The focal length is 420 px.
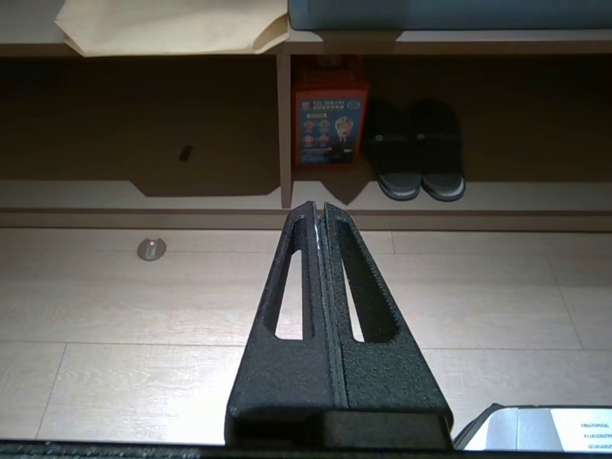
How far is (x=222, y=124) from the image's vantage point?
948mm

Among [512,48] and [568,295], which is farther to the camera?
[568,295]

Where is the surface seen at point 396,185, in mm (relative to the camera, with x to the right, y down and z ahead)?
(176, -86, 832)

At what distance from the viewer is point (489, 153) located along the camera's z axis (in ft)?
3.02

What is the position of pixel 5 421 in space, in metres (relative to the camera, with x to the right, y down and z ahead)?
(-0.501, 0.320, 0.656)

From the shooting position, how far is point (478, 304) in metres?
0.81

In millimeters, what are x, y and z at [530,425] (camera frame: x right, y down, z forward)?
(241, 212, 458)

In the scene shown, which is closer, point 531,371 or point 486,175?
point 531,371

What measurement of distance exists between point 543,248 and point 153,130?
0.88m

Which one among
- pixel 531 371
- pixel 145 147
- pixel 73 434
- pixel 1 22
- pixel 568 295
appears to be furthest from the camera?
pixel 145 147

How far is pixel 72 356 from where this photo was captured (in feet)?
2.36

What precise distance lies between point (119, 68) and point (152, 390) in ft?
2.63

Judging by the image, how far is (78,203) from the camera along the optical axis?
820mm

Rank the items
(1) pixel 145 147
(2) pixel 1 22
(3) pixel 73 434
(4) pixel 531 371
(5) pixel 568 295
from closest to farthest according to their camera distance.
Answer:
(2) pixel 1 22 → (3) pixel 73 434 → (4) pixel 531 371 → (5) pixel 568 295 → (1) pixel 145 147

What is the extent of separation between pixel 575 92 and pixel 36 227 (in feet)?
4.19

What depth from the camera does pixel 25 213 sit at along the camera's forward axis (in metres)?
0.82

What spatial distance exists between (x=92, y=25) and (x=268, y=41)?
0.23 meters

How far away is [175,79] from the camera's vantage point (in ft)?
3.37

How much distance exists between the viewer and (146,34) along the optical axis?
50.9 cm

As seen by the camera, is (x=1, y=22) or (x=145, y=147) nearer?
(x=1, y=22)

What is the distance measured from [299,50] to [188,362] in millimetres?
540

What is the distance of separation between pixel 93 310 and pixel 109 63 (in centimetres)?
65.5

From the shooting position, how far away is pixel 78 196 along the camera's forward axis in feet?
2.72
